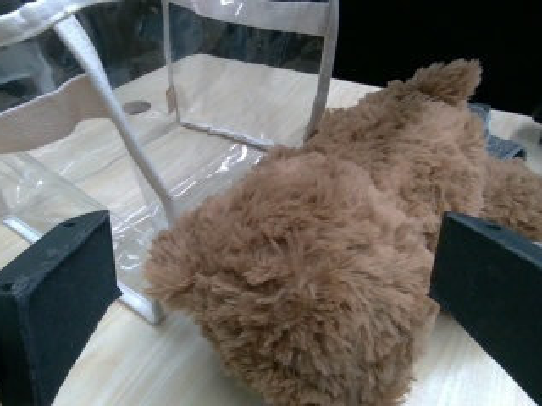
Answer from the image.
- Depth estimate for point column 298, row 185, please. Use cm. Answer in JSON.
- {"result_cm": 16.0}
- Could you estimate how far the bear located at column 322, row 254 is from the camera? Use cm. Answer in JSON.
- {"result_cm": 13.9}
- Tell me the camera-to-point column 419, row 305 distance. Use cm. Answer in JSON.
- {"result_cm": 15.1}
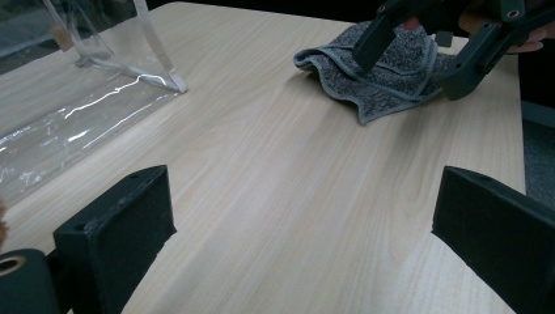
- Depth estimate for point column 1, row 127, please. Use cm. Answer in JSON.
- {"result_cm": 29.7}
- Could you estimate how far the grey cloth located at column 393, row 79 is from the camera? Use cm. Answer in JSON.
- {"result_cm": 29.2}
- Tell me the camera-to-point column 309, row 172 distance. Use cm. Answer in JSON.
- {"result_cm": 22.9}
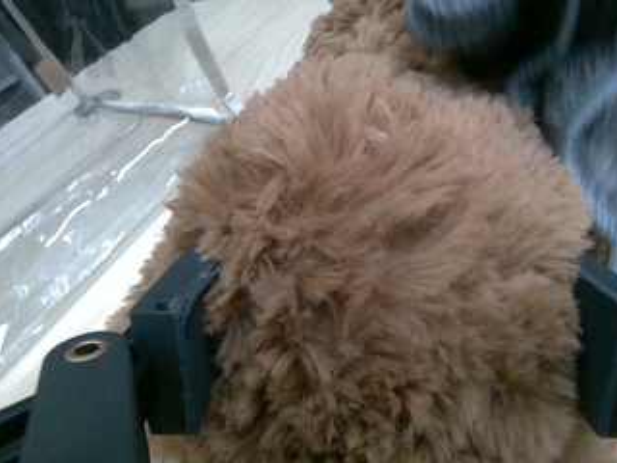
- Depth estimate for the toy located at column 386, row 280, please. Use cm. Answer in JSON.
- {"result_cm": 6.9}
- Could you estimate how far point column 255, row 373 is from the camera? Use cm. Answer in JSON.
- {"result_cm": 7.1}
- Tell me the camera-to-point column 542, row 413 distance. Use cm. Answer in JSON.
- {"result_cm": 6.9}
